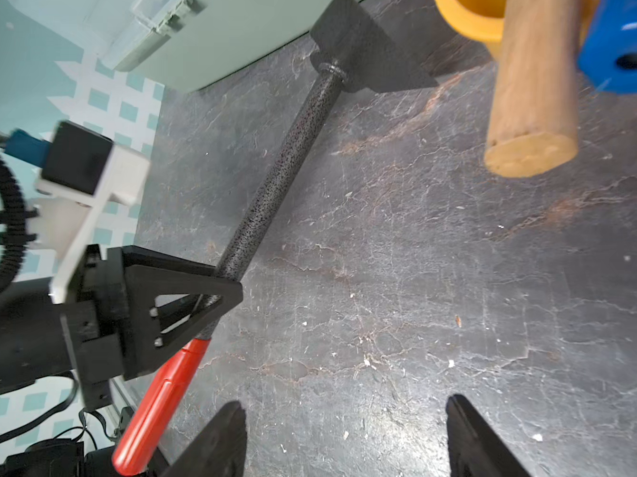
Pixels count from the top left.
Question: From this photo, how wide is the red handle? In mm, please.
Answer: Maybe 26 mm.

